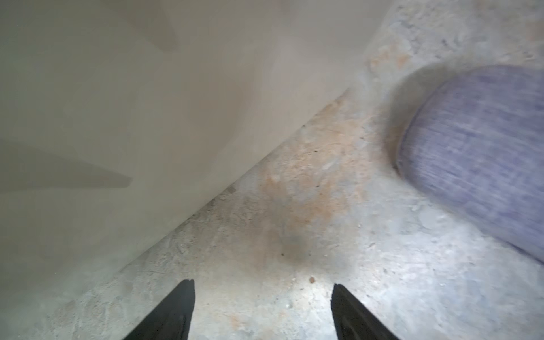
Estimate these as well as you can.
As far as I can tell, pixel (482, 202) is 3.1 inches from the camera.
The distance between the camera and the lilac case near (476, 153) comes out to 3.1 inches.
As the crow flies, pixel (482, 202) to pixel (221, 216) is 5.5 inches.
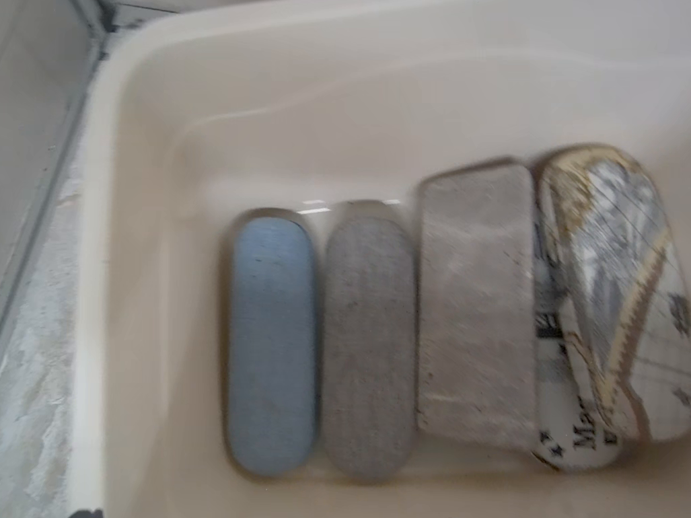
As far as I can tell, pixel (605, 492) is 10.5 inches from the camera.
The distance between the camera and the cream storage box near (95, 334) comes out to 6.2 inches.
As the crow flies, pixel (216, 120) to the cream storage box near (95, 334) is 5.0 inches.
